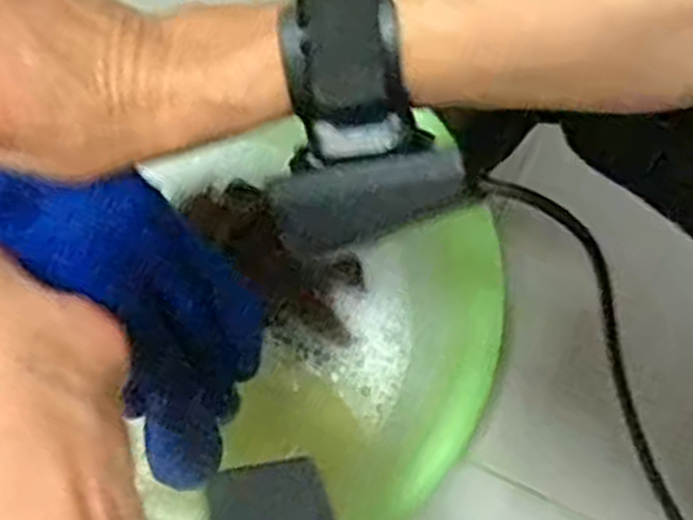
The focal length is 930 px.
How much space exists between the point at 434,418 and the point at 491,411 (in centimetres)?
6.6

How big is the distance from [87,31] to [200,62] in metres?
0.037

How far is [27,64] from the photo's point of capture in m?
0.275

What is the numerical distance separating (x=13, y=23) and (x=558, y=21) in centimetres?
16.0

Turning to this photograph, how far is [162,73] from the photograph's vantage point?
0.954ft

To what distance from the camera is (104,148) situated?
0.952ft

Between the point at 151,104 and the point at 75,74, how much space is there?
0.025 meters

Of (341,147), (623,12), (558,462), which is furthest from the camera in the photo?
(558,462)

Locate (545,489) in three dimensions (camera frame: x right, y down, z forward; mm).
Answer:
(134, 154, 641)

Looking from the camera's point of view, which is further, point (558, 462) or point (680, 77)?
point (558, 462)

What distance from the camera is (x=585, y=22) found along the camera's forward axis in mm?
259

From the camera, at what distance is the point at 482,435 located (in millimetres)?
643

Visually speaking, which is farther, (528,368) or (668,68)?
(528,368)

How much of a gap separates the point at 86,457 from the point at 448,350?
1.261 feet

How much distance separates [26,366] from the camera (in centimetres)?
23.3

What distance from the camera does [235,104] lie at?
0.285 m

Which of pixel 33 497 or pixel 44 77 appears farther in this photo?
pixel 44 77

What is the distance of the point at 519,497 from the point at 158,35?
0.450 m

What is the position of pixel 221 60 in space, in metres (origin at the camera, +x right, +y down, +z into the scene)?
(-0.039, -0.062, 0.287)

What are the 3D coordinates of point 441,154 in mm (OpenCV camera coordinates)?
(30, -34, 296)

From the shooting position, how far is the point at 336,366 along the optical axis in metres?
0.649

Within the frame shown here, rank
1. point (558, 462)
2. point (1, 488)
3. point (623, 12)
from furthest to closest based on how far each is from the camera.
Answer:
point (558, 462)
point (623, 12)
point (1, 488)

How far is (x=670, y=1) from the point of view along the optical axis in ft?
0.821
